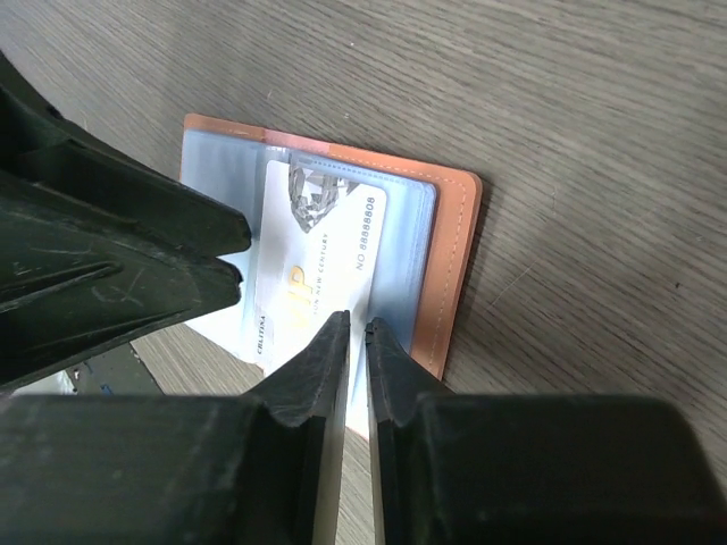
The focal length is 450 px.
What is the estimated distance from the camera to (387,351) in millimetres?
107

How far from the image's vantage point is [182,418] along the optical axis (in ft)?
0.109

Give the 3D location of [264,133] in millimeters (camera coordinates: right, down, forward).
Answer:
(-41, -57, 181)

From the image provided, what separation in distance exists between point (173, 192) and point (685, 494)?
173mm

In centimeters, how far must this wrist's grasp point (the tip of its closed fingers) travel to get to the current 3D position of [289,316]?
3.7

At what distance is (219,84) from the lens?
0.199 m

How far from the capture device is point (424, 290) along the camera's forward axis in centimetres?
13.8

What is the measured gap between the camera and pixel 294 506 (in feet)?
0.201

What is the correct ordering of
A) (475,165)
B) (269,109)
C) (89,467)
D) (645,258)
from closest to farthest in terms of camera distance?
(89,467)
(645,258)
(475,165)
(269,109)

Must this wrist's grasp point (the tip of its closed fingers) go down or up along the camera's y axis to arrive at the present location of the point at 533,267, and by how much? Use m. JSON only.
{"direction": "up", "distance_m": 0.019}

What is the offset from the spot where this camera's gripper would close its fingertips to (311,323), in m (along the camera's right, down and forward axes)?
(-0.017, 0.001, 0.017)

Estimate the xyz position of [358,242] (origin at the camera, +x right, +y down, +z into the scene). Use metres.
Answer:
(-0.002, -0.010, 0.148)

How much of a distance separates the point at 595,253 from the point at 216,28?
18.2 cm

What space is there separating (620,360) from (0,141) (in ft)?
0.668

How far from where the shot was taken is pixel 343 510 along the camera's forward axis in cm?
18.4

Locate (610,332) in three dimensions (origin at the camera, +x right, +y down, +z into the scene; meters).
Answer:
(0.062, 0.015, 0.112)

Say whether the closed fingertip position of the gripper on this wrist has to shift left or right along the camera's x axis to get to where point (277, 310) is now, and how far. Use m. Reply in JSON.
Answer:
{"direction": "left", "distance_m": 0.032}

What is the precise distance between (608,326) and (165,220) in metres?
0.155

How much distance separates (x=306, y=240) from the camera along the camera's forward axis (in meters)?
0.162

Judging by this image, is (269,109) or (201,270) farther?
(269,109)

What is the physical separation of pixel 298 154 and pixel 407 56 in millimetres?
51

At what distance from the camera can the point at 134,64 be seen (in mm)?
243

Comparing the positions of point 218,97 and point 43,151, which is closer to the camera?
point 43,151

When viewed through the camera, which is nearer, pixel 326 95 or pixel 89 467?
pixel 89 467

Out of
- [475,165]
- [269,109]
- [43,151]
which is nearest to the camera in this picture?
[475,165]

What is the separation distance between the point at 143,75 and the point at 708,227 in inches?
10.24

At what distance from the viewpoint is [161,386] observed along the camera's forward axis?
0.899 feet
